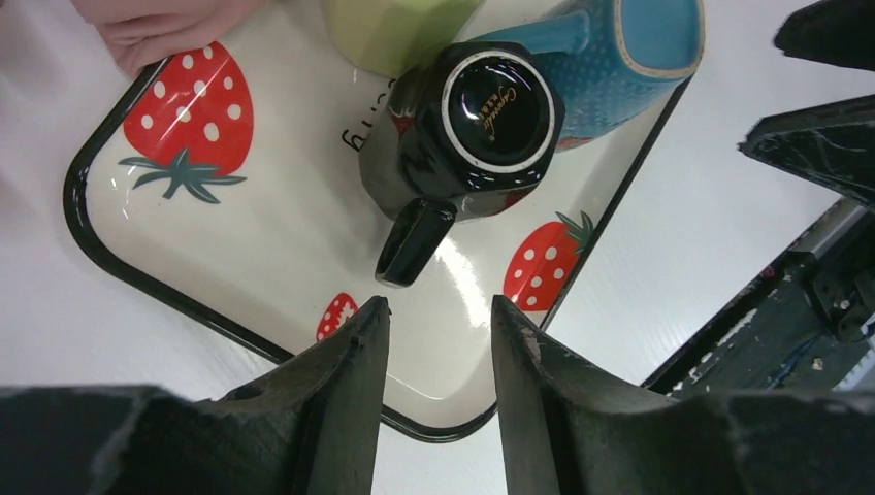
Question: Relative to the camera, is the strawberry-printed white tray near (223, 213) closer or farther than the black mug near (460, 144)?
[a] farther
[b] closer
Answer: a

Question: Looking across the image horizontally, which side of the gripper fingers is the strawberry-printed white tray near (223, 213) on?
[a] right
[b] left
Answer: b

Question: in this photo, which way does the strawberry-printed white tray near (223, 213) have to slide to end up at the black mug near (460, 144): right or left?
[a] right
[b] left
Answer: a

